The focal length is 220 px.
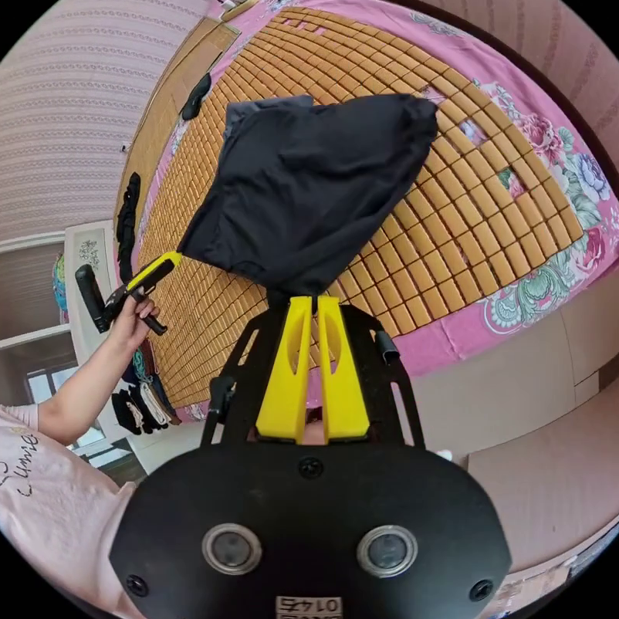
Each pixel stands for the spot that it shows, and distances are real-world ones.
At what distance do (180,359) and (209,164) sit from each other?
831 millimetres

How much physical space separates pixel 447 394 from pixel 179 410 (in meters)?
1.546

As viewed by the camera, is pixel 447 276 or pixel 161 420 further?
pixel 161 420

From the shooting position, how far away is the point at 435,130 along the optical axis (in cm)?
20.6

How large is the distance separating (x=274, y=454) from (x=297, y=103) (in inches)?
18.88

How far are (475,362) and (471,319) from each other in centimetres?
68.0

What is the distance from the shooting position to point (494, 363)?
0.677 meters

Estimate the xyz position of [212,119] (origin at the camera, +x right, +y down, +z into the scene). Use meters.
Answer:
(-0.300, -0.571, 0.460)

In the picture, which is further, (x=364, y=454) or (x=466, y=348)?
(x=466, y=348)

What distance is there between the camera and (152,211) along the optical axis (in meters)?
0.815

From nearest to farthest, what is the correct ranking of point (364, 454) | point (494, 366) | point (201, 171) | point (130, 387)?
point (364, 454), point (201, 171), point (494, 366), point (130, 387)

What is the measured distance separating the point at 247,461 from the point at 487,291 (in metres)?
0.329

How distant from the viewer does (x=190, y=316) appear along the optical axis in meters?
0.735

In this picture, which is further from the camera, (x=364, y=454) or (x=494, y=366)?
(x=494, y=366)

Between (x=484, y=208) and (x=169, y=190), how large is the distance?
983mm

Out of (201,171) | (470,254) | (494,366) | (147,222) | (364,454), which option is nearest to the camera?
(364,454)

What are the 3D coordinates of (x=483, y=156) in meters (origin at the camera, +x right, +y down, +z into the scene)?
(0.240, -0.206, 0.189)

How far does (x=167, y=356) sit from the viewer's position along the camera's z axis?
1.020m

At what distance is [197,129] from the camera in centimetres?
50.7

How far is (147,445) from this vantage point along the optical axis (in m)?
1.339

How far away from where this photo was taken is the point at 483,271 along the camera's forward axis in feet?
0.768

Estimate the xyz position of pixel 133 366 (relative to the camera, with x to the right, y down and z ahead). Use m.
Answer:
(-1.066, 0.359, 1.042)

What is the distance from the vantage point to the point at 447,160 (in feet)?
0.721
